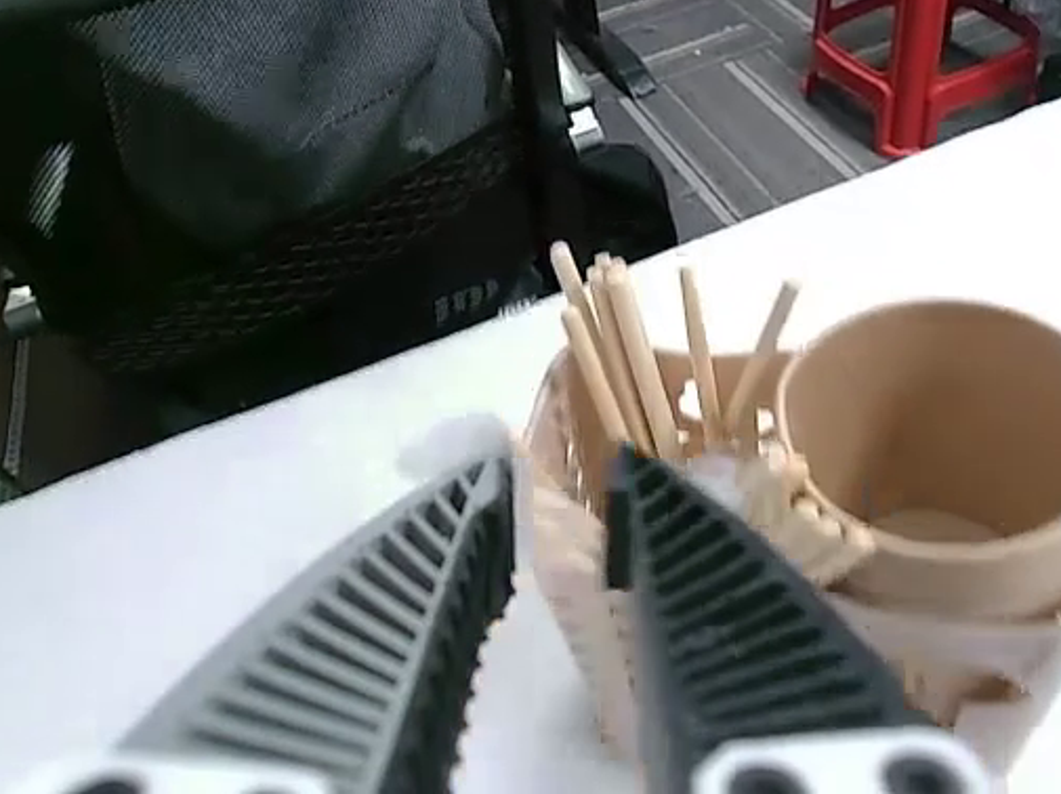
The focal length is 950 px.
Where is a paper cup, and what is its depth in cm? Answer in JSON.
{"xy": [952, 425], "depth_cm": 25.6}
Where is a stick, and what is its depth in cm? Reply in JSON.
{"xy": [751, 374], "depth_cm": 27.5}
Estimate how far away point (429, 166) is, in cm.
76.6
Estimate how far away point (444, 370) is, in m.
0.50
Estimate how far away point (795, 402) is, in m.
0.24
